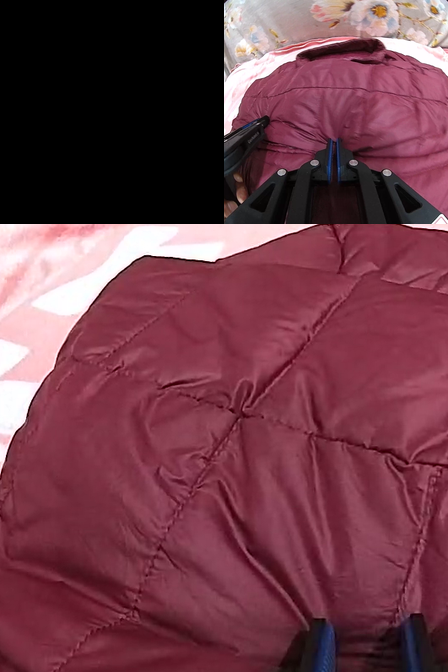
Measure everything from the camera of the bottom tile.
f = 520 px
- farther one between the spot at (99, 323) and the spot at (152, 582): The spot at (99, 323).
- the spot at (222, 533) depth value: 126 millimeters.
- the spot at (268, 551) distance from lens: 121 millimeters.
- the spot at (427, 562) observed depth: 109 millimeters.
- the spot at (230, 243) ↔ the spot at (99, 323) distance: 162 millimeters.
